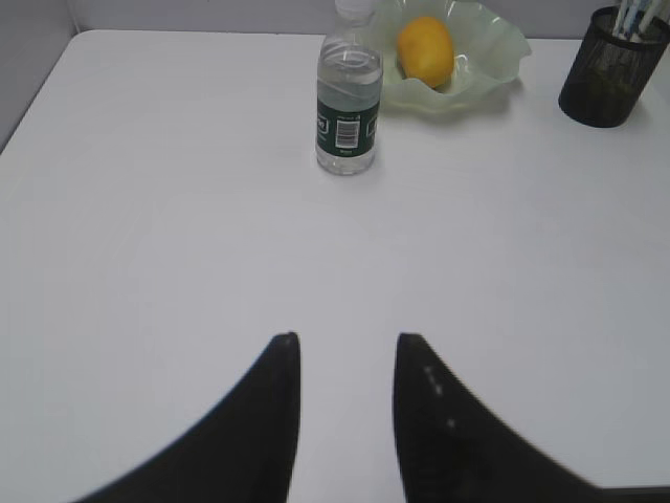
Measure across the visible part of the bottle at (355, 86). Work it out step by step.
Physical span ≈ 5.5 cm
Edge pixels: (317, 86), (380, 87)
Span in pixels = √((380 − 317)² + (87 − 86)²) = 63 px
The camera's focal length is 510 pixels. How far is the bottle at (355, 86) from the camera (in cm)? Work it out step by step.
Depth = focal length × physical span / span in pixels = 510 × 5.5 / 63 = 44.5 cm
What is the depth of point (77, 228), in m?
0.447
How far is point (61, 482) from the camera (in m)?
0.312
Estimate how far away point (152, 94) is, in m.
0.583
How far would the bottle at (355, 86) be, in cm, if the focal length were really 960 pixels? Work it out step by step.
Depth = focal length × physical span / span in pixels = 960 × 5.5 / 63 = 83.8 cm
